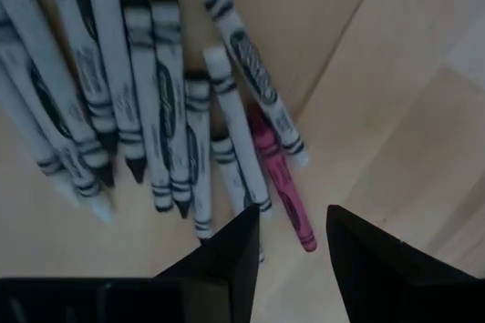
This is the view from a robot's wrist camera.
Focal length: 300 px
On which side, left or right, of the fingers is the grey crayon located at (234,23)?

It's left for the grey crayon located at (234,23).

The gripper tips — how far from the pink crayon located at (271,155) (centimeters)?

My estimate: 3.1 cm.

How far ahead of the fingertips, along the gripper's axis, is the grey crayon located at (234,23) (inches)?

0.6 in more.

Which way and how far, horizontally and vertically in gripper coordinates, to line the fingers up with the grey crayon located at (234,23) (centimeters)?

Shift 2.2 cm to the left and 6.6 cm up.

